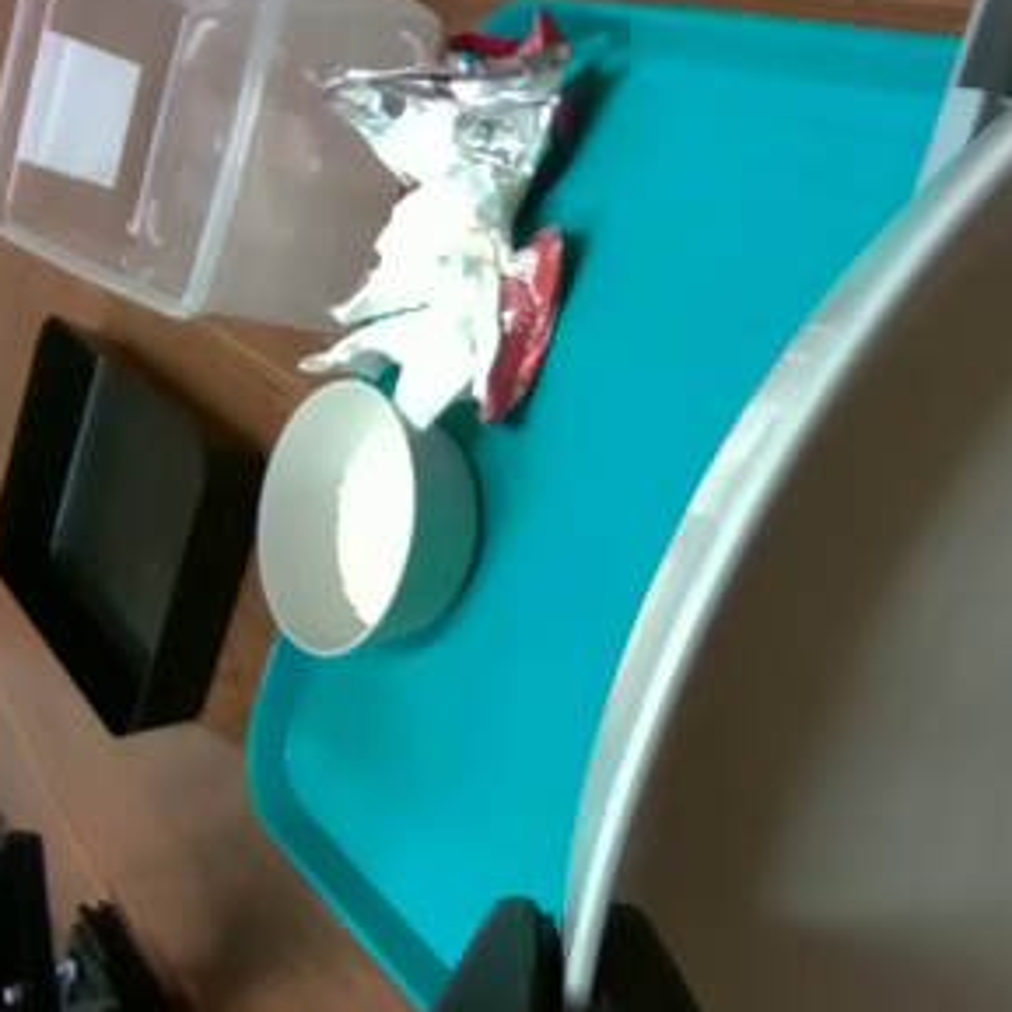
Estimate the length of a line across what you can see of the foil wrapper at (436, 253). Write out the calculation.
Physical size ≈ 14.3 cm
Endpoints: (424, 425), (451, 59)
Size in pixels = √((451 − 424)² + (425 − 59)²) = 367 px
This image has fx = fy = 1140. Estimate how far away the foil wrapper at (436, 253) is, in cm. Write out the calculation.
Depth = focal length × physical size / size in pixels = 1140 × 14.3 / 367 = 44.4 cm
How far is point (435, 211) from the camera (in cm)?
47.0
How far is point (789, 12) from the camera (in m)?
0.41
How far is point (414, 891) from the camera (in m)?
0.51
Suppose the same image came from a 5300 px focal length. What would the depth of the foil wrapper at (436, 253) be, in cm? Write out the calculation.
Depth = focal length × physical size / size in pixels = 5300 × 14.3 / 367 = 206.5 cm
